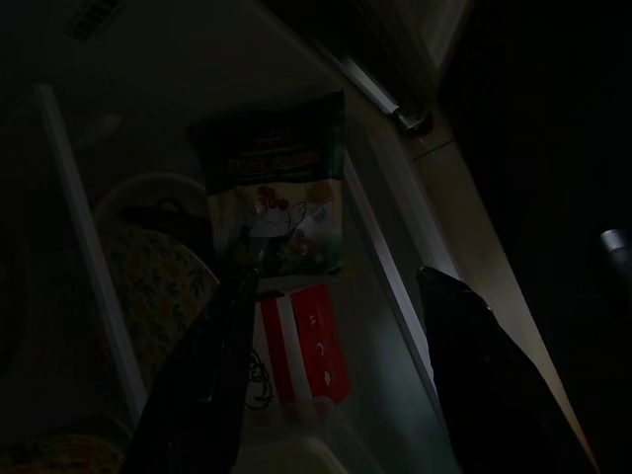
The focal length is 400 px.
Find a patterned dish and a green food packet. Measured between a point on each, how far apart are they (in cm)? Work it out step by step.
Patterned dish: at (163, 286), depth ≈ 31.6 cm
Green food packet: at (282, 197), depth ≈ 33.1 cm
Gap in the image plane ≈ 11.7 cm
Depth gap = 33.1 - 31.6 = 1.5 cm
Distance = √(gap in the image plane² + depth gap²) = √(11.7² + 1.5²) = 11.8 cm
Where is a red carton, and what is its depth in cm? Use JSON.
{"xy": [306, 345], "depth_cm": 32.1}
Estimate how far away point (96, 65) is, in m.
0.24
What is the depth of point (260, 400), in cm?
31.3
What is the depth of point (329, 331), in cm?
33.5
